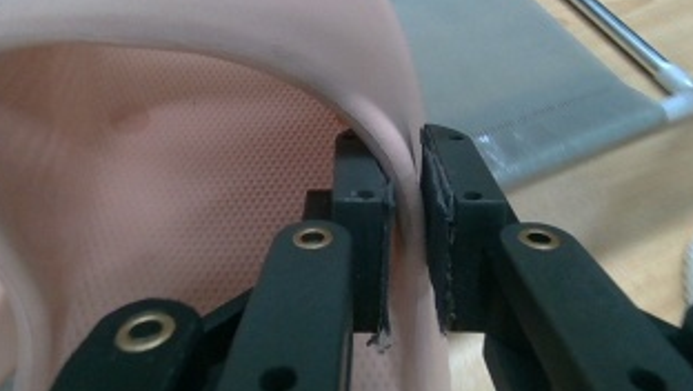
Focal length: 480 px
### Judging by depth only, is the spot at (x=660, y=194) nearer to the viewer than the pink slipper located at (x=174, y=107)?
no

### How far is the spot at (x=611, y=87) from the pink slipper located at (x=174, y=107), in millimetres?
203mm

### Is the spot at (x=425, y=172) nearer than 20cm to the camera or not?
yes

